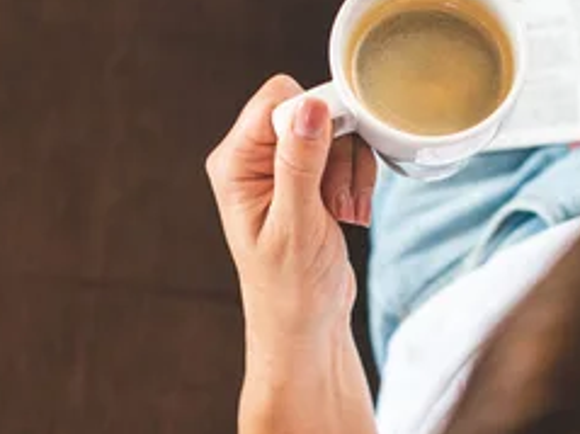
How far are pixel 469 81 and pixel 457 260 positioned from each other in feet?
0.72

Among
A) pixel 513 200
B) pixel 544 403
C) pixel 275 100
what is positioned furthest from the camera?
pixel 513 200

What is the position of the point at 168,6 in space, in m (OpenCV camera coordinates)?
(-0.09, -0.16, 0.92)

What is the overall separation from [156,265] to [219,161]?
269 mm

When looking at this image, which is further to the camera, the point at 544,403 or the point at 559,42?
the point at 559,42

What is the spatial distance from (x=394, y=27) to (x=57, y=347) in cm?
39

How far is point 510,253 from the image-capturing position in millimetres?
751

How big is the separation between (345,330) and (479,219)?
0.16 metres

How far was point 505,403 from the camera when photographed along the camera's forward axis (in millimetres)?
377

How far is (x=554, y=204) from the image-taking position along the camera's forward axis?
2.55ft

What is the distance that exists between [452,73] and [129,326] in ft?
1.19

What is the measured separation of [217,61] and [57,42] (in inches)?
4.8

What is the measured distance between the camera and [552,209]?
0.77 metres

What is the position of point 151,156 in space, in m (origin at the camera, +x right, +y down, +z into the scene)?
(-0.10, -0.05, 0.90)

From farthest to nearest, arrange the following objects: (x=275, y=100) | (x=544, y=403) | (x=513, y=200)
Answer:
(x=513, y=200), (x=275, y=100), (x=544, y=403)

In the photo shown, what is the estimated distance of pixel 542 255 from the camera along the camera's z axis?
0.72 m

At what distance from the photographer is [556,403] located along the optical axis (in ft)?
1.20

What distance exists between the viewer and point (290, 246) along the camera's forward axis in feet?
2.06

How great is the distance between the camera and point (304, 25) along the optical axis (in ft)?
2.97

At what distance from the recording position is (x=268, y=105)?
0.60 m

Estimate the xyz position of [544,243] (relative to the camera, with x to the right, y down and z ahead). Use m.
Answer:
(0.16, 0.02, 0.73)

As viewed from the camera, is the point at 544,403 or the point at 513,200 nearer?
the point at 544,403

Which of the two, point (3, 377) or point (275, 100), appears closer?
point (275, 100)
